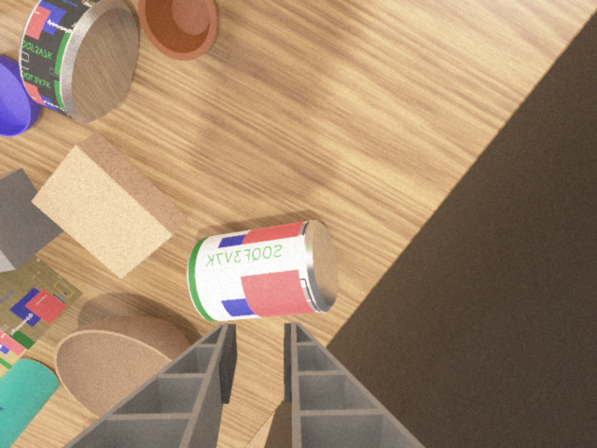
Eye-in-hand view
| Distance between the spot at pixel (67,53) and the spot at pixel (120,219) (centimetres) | 15.8 centimeters |
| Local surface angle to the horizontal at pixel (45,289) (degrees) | 90 deg |
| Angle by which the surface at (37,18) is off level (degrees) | 38 deg |
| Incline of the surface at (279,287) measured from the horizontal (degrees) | 14 deg |
